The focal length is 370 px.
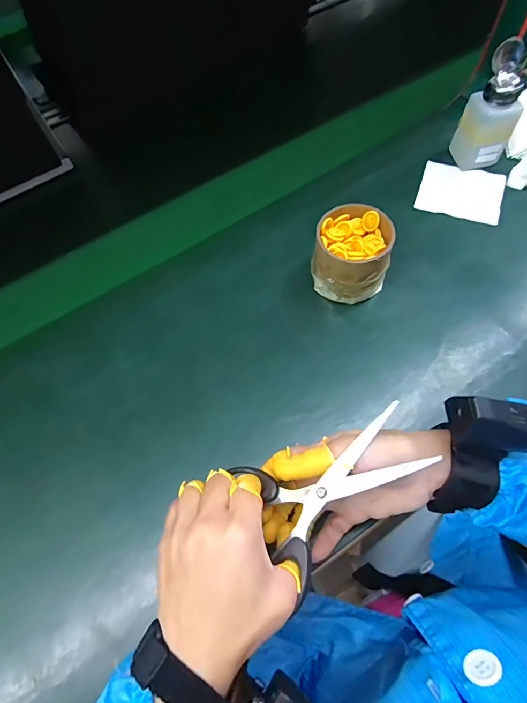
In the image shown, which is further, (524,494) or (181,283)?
(181,283)

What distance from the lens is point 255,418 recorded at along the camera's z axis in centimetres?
38.6

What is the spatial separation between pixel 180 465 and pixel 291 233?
30.8cm

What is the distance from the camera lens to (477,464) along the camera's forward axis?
26.5 cm

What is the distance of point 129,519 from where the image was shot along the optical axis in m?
0.355

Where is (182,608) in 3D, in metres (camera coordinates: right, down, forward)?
(-0.050, 0.157, 0.228)

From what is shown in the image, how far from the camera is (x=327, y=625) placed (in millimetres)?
401

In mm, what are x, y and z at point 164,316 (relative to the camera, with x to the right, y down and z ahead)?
(-119, -42, 448)

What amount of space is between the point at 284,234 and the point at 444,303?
0.694ft

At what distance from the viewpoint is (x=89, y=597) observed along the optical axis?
0.328m

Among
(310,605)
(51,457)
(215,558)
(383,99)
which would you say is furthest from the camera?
(383,99)

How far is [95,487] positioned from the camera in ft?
1.206

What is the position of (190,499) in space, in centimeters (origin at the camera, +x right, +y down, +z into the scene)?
(-5.4, 10.9, 27.5)

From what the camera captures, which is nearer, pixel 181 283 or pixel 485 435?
pixel 485 435

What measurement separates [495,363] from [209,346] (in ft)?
1.014

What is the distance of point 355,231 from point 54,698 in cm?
50.1

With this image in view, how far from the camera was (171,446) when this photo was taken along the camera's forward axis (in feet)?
1.248

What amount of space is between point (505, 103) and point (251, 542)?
0.544 metres

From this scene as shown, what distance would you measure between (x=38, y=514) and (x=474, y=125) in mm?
661

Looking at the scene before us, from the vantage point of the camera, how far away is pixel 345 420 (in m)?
0.380

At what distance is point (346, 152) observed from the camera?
2.054ft

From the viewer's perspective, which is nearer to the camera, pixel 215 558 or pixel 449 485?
pixel 215 558

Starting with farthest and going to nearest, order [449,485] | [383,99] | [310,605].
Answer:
[383,99] > [310,605] > [449,485]
